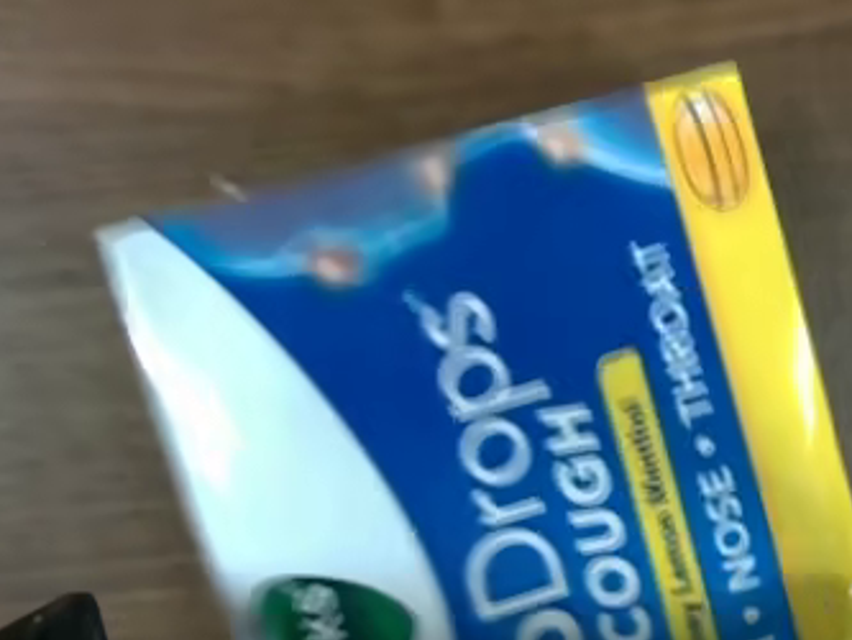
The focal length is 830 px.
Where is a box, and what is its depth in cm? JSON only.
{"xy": [472, 339], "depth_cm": 9.7}
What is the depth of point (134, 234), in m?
0.095
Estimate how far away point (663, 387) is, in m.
0.098
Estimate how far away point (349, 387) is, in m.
0.096
